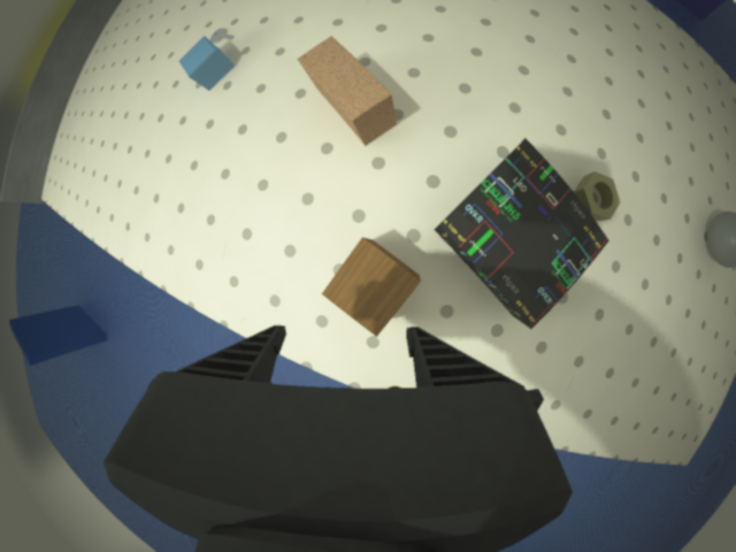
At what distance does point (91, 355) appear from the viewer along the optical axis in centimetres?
147.0

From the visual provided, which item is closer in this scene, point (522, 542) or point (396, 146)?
point (396, 146)

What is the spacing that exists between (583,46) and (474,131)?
0.647 ft

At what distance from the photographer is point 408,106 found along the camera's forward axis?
23.4 centimetres

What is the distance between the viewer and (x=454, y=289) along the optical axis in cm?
24.3

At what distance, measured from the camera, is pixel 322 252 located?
0.258m

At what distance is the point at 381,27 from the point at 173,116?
0.876 ft

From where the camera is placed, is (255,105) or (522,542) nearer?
(255,105)

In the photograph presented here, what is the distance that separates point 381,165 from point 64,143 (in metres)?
0.661

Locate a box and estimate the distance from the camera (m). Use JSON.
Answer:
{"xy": [524, 234], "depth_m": 0.184}

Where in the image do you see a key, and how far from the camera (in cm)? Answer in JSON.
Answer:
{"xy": [220, 36], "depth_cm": 25.2}

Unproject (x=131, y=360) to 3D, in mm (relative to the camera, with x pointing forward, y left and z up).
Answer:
(1365, 1468, -525)

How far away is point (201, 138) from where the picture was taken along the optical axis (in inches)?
10.58

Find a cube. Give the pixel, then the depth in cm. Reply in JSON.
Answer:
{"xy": [372, 285], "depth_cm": 20.3}

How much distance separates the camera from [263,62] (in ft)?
0.820

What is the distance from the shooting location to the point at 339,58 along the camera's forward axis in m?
0.183

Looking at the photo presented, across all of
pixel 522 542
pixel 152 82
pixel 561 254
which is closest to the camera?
pixel 561 254

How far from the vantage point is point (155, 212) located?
11.29 inches

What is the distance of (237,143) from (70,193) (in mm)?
411

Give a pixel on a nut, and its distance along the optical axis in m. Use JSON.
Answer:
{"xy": [604, 192], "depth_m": 0.204}

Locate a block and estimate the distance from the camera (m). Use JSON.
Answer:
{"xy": [206, 63], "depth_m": 0.224}

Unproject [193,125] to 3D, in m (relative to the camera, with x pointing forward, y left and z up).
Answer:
(0.269, 0.202, 0.174)
